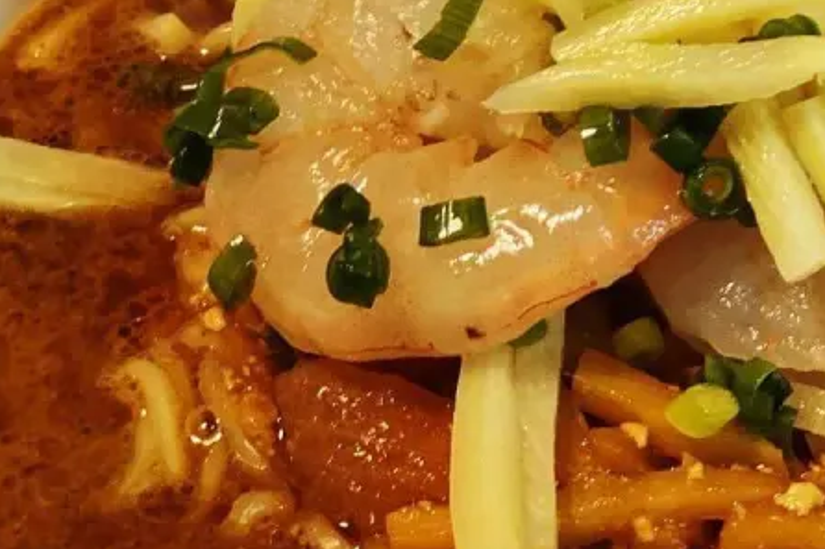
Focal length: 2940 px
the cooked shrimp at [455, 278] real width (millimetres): 21
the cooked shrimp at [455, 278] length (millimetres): 48
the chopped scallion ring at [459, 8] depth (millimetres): 316
